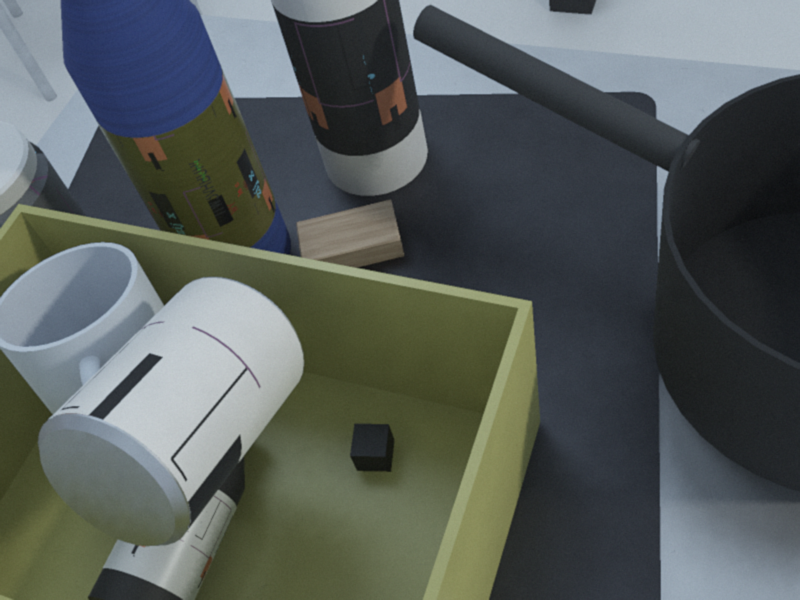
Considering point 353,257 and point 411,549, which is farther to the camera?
point 353,257

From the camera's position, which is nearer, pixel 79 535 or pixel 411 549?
pixel 411 549

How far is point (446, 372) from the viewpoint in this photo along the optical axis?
495 millimetres

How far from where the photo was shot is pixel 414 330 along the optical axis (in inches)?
18.48

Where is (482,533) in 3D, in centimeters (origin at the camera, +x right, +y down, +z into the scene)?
(3.8, 10.7, 41.2)

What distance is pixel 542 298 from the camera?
0.565 meters

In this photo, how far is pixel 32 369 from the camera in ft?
1.462

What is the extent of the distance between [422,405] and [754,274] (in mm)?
216

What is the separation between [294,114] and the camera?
0.701 meters

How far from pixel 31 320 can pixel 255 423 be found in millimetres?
167

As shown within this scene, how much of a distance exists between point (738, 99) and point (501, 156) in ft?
0.637

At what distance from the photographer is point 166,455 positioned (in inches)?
14.00

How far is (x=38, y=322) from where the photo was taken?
496 mm

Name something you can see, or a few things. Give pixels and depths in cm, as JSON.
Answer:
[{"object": "can", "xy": [172, 412], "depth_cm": 36.6}]

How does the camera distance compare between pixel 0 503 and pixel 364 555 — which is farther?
pixel 0 503

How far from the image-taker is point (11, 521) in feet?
1.739

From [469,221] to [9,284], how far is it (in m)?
0.290

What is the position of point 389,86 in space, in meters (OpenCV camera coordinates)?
(-0.007, -0.135, 0.570)
